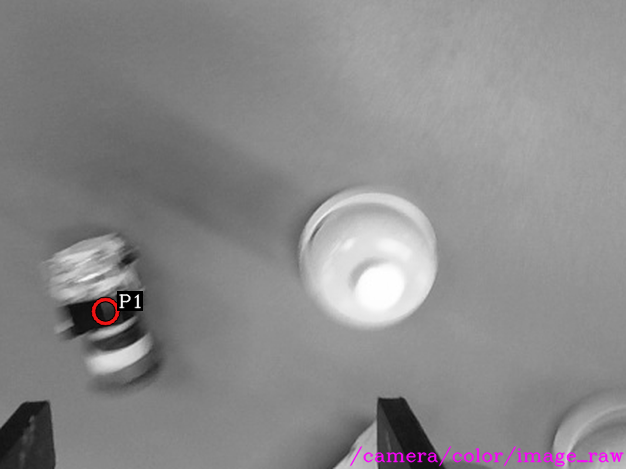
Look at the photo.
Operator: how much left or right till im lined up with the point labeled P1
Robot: 5.7 cm left
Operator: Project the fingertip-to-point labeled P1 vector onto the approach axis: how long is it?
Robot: 10.0 cm
